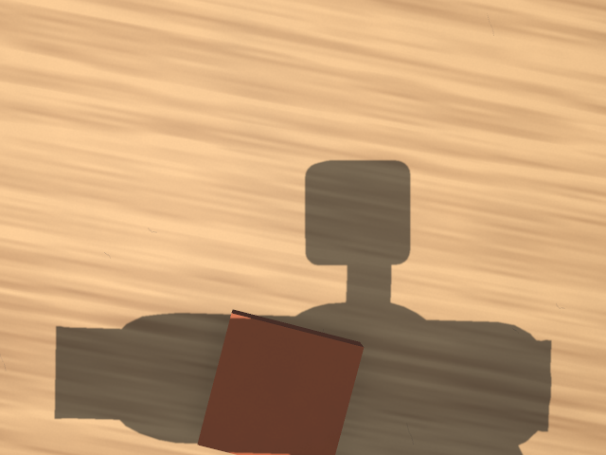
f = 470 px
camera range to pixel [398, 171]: 19.4 centimeters
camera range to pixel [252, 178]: 18.9 centimeters
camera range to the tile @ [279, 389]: 18.5 centimeters
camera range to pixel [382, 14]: 19.2 centimeters
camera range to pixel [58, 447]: 18.5 centimeters
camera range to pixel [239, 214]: 18.9 centimeters
